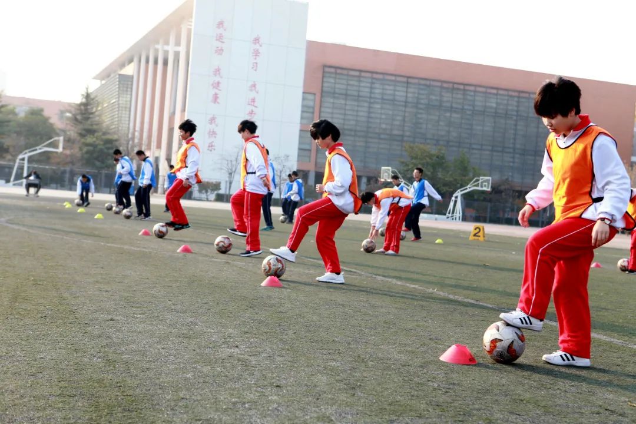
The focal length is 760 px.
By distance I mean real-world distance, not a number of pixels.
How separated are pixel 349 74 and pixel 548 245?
74981 mm

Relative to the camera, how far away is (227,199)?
69.1 meters

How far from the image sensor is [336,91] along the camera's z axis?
256 ft

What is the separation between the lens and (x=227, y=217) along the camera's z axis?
94.1 feet

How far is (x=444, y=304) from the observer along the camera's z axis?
7.45m

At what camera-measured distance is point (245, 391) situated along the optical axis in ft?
11.8

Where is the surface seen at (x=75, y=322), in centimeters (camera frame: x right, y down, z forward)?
(-166, 76, 520)

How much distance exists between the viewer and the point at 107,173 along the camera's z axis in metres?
73.7

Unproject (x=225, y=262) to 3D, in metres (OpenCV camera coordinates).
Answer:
(-1.23, 0.67, 10.11)

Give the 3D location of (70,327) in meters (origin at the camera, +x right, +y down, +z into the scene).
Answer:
(-1.64, 0.76, 5.02)

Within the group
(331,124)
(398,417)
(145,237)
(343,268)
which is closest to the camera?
(398,417)

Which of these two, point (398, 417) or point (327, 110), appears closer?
point (398, 417)

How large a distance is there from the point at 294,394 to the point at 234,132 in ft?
225

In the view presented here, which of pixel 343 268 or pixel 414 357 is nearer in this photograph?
pixel 414 357

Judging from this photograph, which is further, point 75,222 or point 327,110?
point 327,110

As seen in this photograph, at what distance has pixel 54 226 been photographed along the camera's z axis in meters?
15.5

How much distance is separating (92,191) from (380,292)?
2543 centimetres

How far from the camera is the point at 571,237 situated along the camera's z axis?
176 inches

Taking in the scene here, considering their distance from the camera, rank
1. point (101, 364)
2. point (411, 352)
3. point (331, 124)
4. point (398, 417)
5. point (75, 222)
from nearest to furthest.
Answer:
point (398, 417) → point (101, 364) → point (411, 352) → point (331, 124) → point (75, 222)

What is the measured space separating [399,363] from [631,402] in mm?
1273

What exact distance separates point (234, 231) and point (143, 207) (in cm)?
856

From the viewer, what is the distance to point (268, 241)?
52.2ft

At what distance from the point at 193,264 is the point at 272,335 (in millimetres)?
4736
